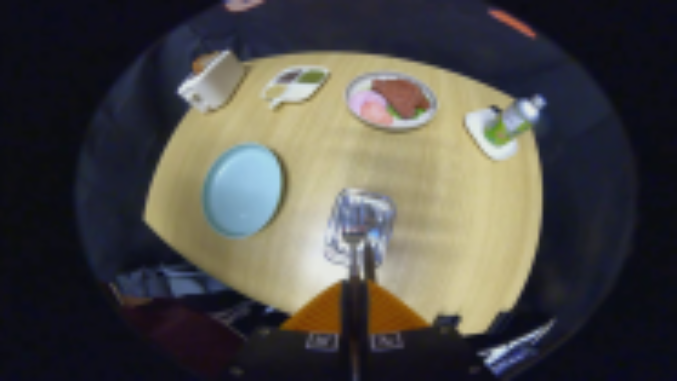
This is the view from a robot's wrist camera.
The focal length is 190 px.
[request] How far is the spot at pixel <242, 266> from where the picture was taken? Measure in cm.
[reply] It's roughly 32.6 centimetres from the lens.
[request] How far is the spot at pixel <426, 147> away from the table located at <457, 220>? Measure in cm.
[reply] Roughly 16.8 centimetres.
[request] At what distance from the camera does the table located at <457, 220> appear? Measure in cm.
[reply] Close to 29.2 centimetres.
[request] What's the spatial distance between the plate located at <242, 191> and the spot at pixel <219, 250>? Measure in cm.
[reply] They're about 15.7 centimetres apart.
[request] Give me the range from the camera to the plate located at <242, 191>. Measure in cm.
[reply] I'd estimate 36.0 centimetres.
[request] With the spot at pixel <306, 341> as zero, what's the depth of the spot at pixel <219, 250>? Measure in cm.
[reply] It's 28.5 centimetres farther away.
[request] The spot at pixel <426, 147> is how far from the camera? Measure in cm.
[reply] 33.5 centimetres from the camera.
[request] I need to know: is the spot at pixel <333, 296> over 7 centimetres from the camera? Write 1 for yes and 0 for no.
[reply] 1
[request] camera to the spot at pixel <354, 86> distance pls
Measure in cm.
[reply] 37.4 centimetres.
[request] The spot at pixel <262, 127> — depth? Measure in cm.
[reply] About 40.2 centimetres.
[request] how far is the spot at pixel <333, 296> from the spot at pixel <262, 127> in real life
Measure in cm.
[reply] roughly 42.3 centimetres
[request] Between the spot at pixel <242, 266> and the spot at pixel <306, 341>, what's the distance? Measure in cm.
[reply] My estimate is 33.8 centimetres.
